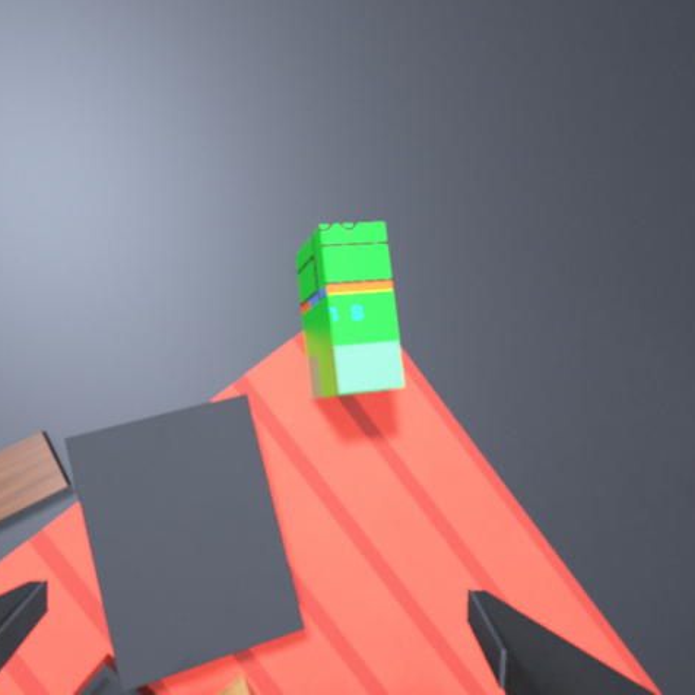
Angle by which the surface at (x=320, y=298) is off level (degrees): 90
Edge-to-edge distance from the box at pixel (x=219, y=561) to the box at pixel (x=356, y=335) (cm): 4.1
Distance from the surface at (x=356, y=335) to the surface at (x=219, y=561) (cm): 13.2
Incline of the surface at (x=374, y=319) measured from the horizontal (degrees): 0
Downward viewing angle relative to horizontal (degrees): 72
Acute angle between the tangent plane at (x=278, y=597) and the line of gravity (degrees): 90
